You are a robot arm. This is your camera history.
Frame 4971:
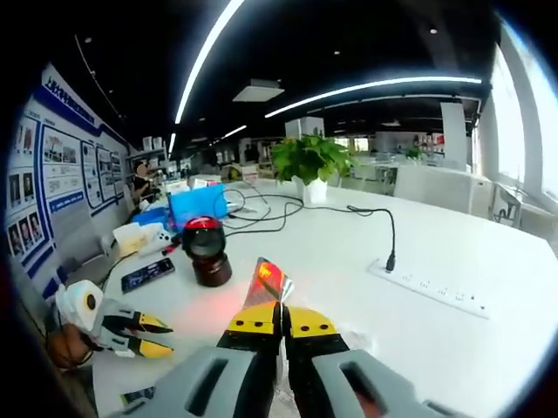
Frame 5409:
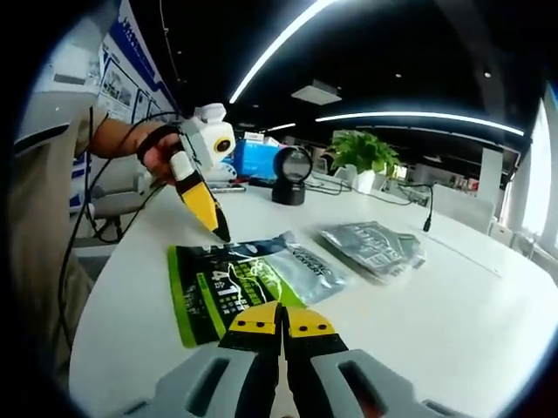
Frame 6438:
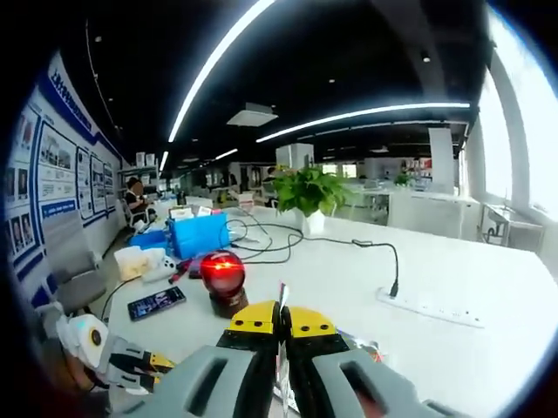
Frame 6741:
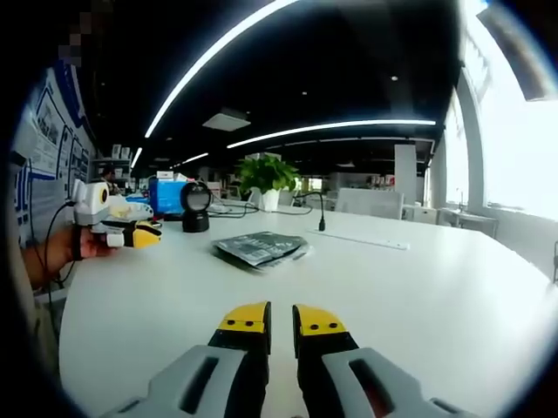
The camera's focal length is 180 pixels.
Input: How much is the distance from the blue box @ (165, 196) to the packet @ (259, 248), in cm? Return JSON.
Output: {"estimate_cm": 62.0}
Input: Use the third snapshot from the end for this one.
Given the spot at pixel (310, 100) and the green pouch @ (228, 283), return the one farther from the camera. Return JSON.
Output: {"estimate": "spot at pixel (310, 100)"}
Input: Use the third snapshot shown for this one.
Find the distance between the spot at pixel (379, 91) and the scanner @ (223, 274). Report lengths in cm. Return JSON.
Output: {"estimate_cm": 368.1}
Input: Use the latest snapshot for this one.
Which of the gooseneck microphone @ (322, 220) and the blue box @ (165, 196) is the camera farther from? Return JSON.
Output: {"estimate": "blue box"}
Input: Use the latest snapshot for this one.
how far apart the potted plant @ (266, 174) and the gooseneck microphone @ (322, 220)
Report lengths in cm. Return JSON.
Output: {"estimate_cm": 51.6}
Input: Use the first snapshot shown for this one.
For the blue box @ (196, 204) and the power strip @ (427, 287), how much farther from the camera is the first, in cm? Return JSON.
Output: {"estimate_cm": 37.2}
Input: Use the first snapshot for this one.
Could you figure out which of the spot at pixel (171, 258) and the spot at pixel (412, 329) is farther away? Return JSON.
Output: {"estimate": "spot at pixel (171, 258)"}
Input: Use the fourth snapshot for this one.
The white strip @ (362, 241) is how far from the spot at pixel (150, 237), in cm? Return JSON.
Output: {"estimate_cm": 46.0}
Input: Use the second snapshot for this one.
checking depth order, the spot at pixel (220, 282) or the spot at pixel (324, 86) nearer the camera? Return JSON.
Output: {"estimate": "spot at pixel (220, 282)"}
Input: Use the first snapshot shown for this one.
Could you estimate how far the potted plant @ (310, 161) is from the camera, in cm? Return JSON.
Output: {"estimate_cm": 71.9}
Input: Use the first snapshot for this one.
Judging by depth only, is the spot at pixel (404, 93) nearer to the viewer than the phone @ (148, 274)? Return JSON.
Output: {"estimate": false}
